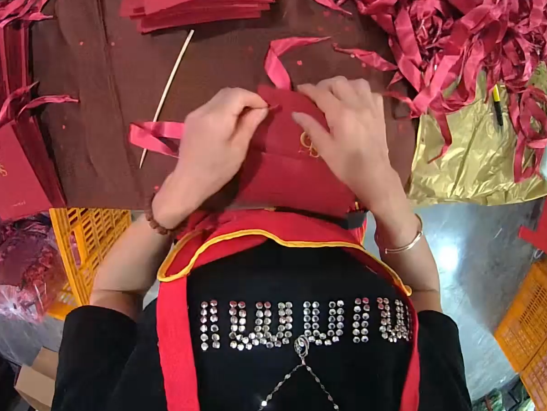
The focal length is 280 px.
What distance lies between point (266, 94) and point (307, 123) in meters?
0.06

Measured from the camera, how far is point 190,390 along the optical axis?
0.442ft

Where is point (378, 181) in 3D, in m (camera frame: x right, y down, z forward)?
(0.098, -0.022, 0.247)

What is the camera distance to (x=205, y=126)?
237 mm

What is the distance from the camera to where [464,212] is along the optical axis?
3.404 ft

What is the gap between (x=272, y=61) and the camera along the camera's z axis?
279 millimetres

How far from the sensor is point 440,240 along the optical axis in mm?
1100

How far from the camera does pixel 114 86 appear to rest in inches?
11.03

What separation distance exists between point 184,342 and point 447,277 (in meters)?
1.49

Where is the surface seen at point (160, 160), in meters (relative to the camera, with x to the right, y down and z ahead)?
(-0.138, -0.056, 0.321)

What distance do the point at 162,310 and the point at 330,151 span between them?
0.651 ft

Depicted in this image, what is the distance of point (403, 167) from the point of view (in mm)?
348

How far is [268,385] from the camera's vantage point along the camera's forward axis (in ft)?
0.52

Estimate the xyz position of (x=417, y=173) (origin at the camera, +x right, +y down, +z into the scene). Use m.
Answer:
(0.212, -0.046, 0.369)

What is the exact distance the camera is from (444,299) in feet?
4.25
